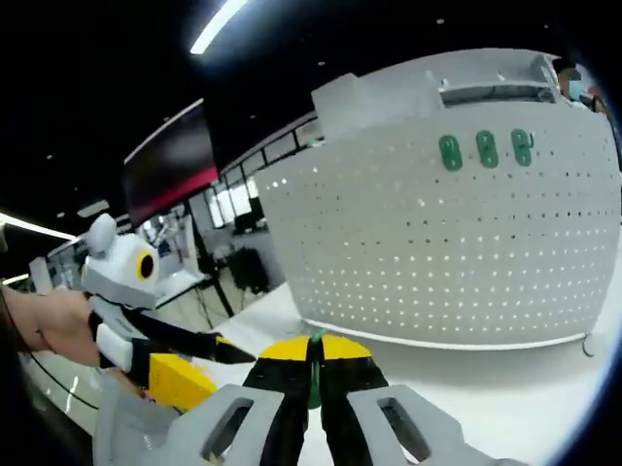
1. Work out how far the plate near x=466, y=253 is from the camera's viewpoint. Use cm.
around 21.9 cm
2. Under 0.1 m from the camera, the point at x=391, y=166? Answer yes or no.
no
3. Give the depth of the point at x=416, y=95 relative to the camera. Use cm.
around 189.9 cm
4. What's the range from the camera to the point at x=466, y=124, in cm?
around 16.4 cm
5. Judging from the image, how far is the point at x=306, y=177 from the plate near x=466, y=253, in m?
around 0.274 m
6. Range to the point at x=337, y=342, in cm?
around 9.9 cm
